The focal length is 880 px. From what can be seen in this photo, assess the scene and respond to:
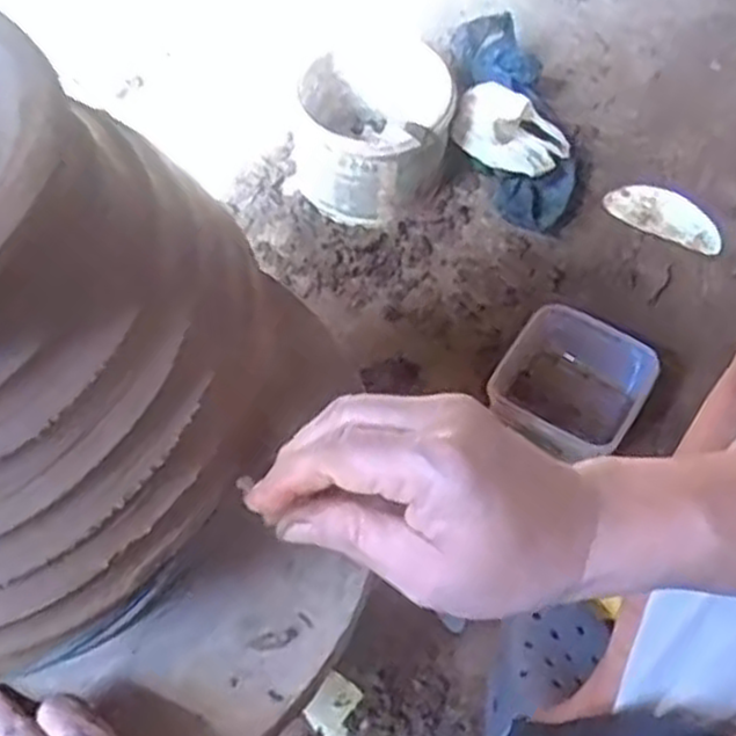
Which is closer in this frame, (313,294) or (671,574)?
(671,574)

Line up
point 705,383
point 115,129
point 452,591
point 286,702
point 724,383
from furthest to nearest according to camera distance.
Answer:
point 705,383
point 724,383
point 286,702
point 115,129
point 452,591

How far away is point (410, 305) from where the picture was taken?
3.188ft

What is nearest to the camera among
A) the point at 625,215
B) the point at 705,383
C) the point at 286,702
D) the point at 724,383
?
the point at 286,702

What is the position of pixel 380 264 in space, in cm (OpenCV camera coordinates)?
(1.4, -11.5, 98.1)

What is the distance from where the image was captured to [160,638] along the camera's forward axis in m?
0.534

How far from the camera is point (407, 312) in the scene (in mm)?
972

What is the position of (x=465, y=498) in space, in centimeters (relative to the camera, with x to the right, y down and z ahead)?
(3.6, 4.9, 32.8)

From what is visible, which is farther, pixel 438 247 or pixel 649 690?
pixel 438 247

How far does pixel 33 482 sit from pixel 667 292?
0.783 metres

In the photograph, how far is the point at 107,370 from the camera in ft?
1.138

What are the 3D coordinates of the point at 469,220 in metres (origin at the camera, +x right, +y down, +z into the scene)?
(0.118, -0.170, 1.020)

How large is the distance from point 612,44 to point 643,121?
0.132m

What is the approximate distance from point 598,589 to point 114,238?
0.244 meters

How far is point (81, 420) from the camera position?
0.342 metres

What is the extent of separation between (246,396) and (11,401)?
0.108 m

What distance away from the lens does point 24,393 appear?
0.330 meters

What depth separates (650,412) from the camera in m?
0.929

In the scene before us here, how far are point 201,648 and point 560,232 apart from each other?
2.158ft

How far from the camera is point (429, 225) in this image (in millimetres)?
1012

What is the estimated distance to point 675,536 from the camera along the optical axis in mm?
354

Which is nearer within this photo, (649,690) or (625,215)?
(649,690)

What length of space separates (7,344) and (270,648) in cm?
28.1
